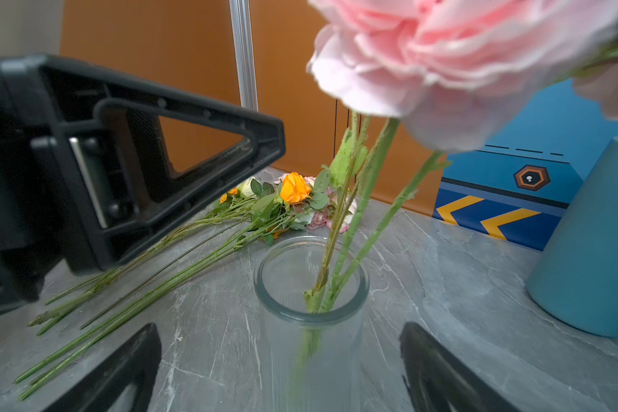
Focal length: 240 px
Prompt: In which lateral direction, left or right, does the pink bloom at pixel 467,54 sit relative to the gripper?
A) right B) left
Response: A) right

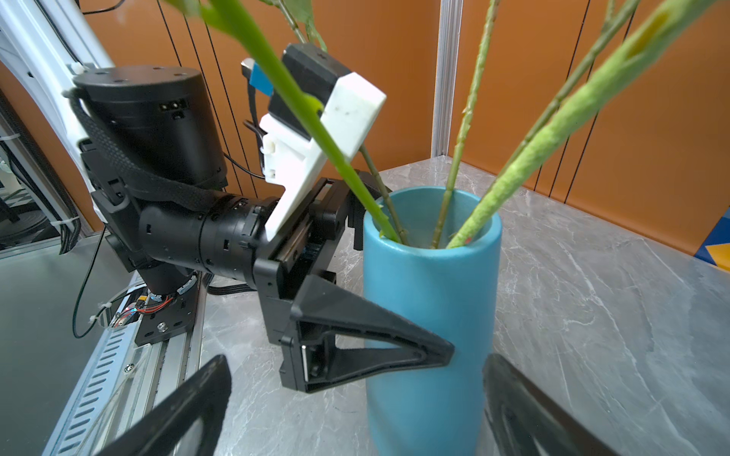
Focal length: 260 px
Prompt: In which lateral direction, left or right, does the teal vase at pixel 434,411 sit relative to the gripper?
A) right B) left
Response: A) right

